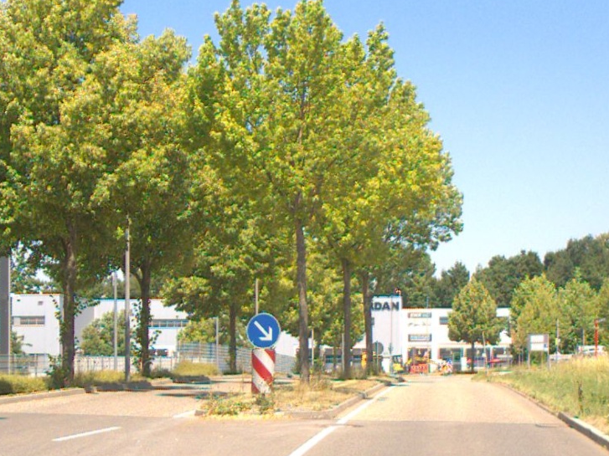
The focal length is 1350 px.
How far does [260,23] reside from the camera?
30.1 m

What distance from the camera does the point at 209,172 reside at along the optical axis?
33249 millimetres

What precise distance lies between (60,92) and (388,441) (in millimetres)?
17088

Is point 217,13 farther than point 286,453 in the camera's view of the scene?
Yes

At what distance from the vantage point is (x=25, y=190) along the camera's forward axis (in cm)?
3186

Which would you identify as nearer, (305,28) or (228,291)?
(305,28)

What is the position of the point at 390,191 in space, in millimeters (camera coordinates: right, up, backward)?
(2657, 1081, -42123)

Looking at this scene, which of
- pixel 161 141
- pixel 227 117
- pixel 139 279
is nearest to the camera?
pixel 227 117

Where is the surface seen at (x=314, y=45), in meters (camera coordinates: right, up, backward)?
(0.20, 3.78, -29.84)

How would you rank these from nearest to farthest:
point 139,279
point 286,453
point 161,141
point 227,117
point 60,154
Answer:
point 286,453 → point 227,117 → point 60,154 → point 161,141 → point 139,279

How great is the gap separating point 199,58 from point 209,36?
0.50m

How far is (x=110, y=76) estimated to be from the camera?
31575mm

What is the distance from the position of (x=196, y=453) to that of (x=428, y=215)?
39.6 meters

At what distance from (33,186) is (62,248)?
16.1 ft

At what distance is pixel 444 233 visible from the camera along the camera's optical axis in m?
58.4

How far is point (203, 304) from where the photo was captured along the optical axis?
60624 millimetres

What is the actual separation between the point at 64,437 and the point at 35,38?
733 inches

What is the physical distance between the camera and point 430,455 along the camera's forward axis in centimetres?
1582

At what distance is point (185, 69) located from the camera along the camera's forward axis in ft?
115

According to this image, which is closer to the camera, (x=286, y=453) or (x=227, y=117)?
(x=286, y=453)

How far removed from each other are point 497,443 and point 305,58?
13599mm

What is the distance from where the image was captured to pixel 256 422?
21.5 meters

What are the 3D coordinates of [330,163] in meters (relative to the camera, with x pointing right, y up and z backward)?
(0.56, 1.35, -30.16)
